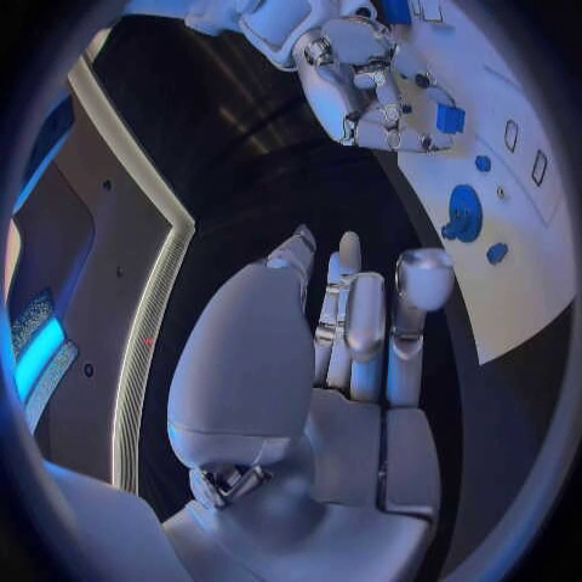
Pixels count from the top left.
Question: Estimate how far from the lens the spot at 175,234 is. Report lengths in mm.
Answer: 1349 mm.

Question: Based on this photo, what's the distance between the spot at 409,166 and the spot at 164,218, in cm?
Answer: 183.9 cm.

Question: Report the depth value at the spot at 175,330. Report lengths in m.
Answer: 1.044 m.

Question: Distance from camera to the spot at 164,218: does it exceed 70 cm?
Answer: Yes.

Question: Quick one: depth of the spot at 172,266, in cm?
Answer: 129.7 cm.

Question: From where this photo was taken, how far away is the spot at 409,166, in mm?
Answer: 270 mm.

